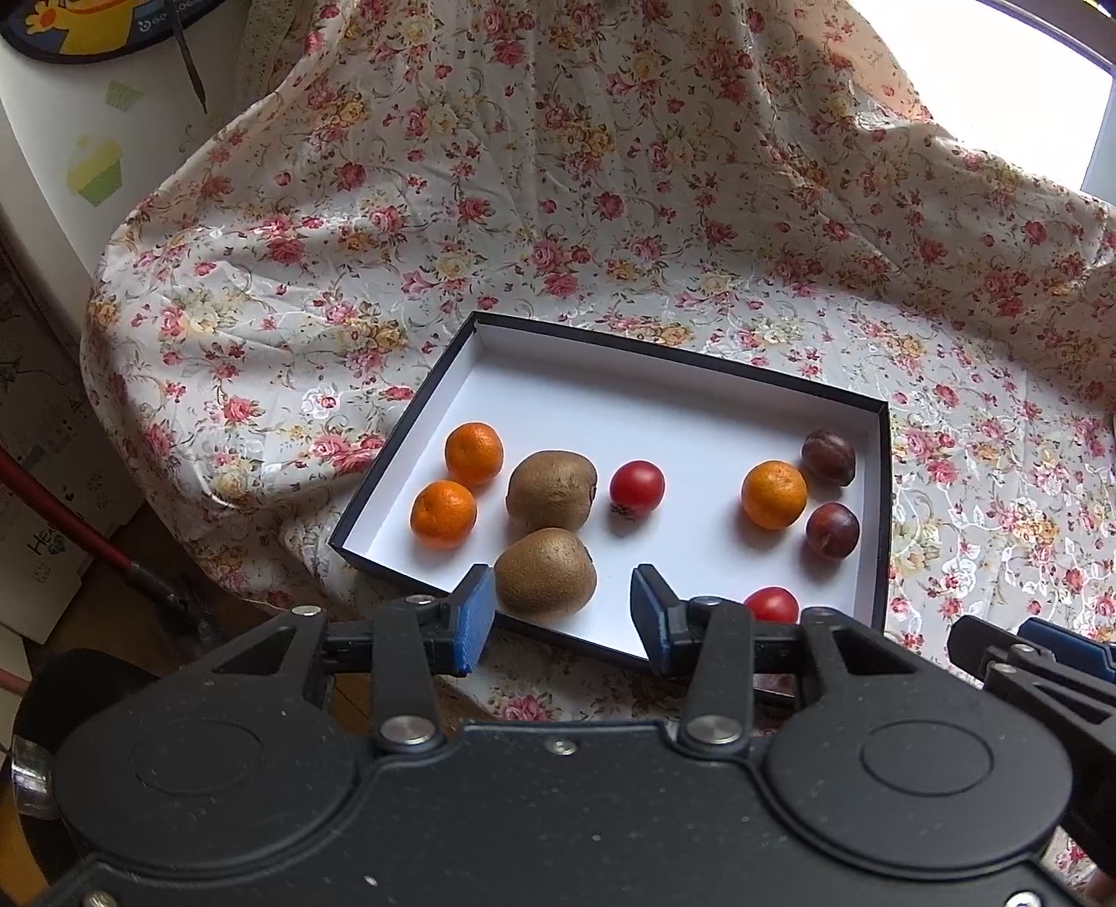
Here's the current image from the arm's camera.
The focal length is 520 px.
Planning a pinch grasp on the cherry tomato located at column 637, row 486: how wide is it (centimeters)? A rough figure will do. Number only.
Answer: 3
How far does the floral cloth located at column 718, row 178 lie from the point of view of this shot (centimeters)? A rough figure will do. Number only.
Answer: 42
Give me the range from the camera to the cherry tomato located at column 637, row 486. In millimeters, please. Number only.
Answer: 305
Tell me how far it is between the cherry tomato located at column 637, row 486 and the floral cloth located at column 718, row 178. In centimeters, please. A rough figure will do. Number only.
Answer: 32
